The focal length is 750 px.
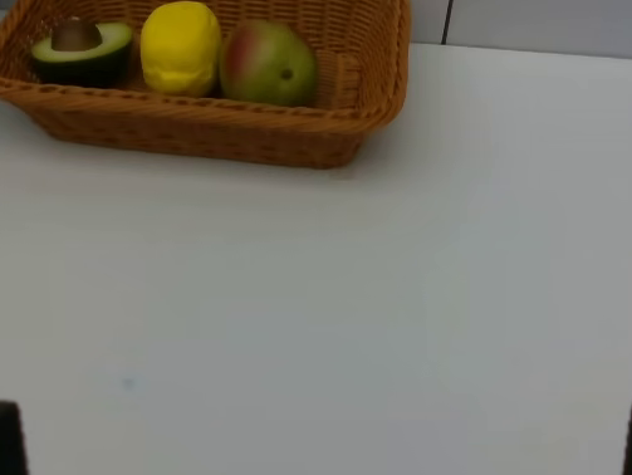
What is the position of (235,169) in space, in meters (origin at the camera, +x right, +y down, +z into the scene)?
(-0.057, -0.048, 0.533)

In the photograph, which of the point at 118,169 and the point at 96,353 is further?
the point at 118,169

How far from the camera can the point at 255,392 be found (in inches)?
15.84

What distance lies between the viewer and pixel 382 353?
1.386 feet

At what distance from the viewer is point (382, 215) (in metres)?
0.503

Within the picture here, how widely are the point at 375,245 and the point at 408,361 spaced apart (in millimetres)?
91

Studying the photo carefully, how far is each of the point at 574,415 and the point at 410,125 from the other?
0.847ft

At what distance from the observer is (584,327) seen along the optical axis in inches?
17.31

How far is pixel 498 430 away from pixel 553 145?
9.85 inches

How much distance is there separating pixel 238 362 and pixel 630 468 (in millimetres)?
313

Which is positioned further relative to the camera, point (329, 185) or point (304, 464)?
point (329, 185)

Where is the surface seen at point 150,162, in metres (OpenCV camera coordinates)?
(-0.117, -0.053, 0.535)

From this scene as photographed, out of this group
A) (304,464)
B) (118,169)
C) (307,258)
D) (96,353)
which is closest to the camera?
(304,464)

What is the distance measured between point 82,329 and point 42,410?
0.175 feet

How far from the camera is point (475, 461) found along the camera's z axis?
0.378 m

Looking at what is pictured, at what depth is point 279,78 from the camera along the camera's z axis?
0.498m

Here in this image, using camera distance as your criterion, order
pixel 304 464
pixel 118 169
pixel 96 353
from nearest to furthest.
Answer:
pixel 304 464, pixel 96 353, pixel 118 169

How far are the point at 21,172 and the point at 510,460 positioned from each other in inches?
14.48

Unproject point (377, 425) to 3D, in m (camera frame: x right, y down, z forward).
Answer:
(0.032, 0.097, 0.391)

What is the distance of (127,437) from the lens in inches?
15.02

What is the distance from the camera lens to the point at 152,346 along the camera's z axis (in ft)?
1.387

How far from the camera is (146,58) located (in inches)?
20.58

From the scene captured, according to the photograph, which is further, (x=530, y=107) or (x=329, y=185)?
(x=530, y=107)
